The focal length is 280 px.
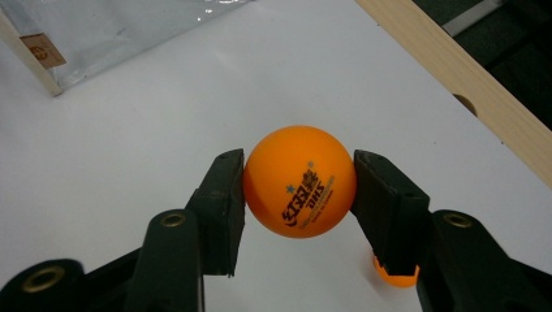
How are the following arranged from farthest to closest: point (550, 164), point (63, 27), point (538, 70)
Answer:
point (538, 70)
point (550, 164)
point (63, 27)

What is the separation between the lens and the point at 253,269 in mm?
247

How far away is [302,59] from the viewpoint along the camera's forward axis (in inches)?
12.69

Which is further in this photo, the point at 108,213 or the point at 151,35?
the point at 151,35

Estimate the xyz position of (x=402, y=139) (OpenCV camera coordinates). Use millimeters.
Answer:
(138, -17, 305)

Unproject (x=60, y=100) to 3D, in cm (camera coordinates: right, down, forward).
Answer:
(-20.9, -5.4, 27.4)

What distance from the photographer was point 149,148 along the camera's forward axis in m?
0.269

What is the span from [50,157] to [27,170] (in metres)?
0.020

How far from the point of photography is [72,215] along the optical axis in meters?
0.243

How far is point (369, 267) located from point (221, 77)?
23.9 centimetres

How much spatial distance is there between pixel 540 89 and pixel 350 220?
1.445 meters

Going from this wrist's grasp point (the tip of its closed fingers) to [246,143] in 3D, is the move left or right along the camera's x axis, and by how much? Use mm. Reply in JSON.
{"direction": "left", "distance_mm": 38}

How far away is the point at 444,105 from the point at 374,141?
0.102 meters

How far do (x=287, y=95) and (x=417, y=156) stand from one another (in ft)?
0.504

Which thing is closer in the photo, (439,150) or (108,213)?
(108,213)

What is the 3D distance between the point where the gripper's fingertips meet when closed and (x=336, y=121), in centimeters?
20.3

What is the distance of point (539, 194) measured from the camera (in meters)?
0.303

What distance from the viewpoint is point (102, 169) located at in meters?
0.258

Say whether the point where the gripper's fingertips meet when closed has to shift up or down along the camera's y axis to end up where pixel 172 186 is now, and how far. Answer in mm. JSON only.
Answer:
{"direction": "down", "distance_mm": 22}

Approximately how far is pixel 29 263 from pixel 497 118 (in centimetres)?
51.5

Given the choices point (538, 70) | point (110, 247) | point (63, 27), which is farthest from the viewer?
point (538, 70)

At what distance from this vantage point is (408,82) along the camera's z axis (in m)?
0.330

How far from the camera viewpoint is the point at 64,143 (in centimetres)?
26.1

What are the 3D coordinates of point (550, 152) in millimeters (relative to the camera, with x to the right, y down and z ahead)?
(339, -4, 347)

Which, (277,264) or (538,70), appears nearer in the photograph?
(277,264)

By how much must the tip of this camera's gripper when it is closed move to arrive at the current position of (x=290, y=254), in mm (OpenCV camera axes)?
(5, 82, 142)

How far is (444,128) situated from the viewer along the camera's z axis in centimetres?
31.5
